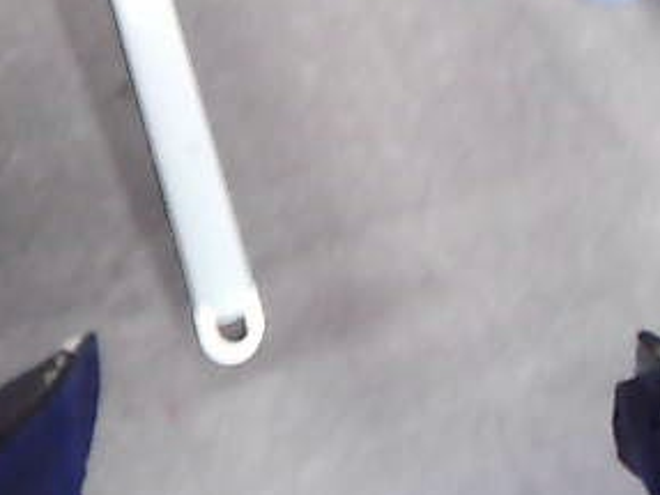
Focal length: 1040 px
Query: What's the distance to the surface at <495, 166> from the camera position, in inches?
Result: The depth is 14.7 in.
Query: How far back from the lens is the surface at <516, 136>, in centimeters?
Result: It's 37.9 cm away.
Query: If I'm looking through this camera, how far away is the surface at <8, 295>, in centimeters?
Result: 32.5 cm, roughly.
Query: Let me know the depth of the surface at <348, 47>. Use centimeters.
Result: Its depth is about 37.7 cm.
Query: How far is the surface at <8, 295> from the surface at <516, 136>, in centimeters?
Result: They're about 18.3 cm apart.
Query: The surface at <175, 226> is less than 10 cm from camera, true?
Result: nope
